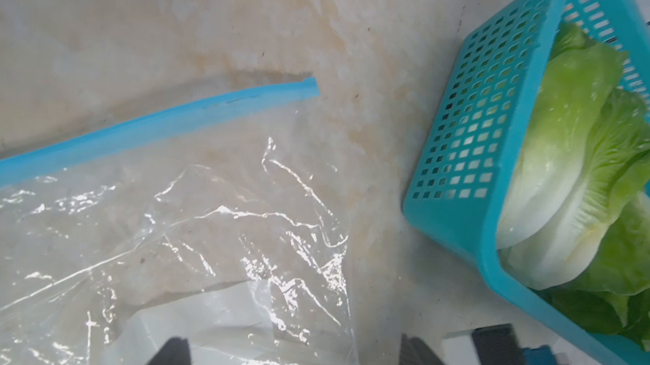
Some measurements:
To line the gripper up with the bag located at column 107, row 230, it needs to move ten centimetres to the left.
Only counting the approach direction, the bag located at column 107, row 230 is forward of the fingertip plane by nine centimetres.
